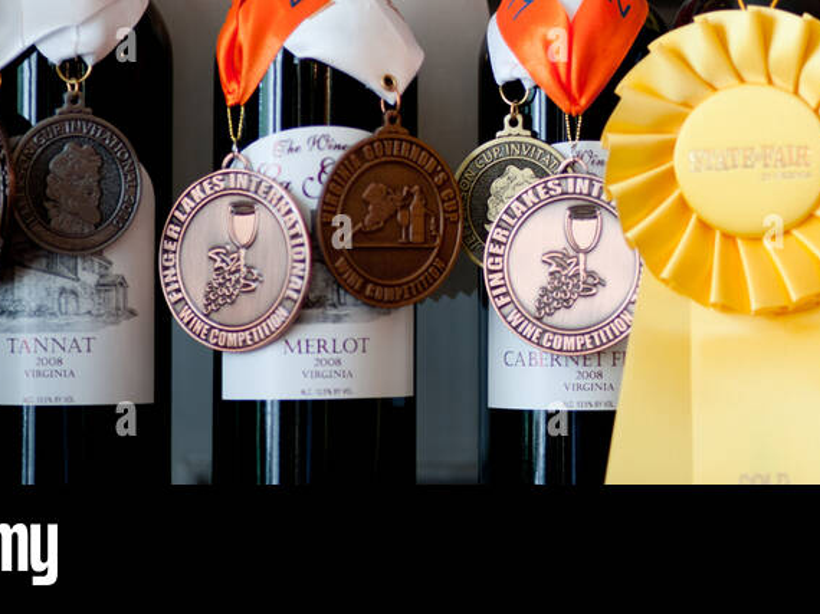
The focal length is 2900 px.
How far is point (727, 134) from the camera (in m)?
1.03
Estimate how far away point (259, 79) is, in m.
1.10
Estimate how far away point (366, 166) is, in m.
1.07
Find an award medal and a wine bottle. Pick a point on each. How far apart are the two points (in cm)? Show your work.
Award medal: at (75, 177), depth ≈ 108.5 cm
Wine bottle: at (104, 299), depth ≈ 108.5 cm
Gap in the image plane ≈ 4.7 cm
Depth gap = 108.5 - 108.5 = 0.0 cm
Distance = √(gap in the image plane² + depth gap²) = √(4.7² + 0.0²) = 4.7 cm
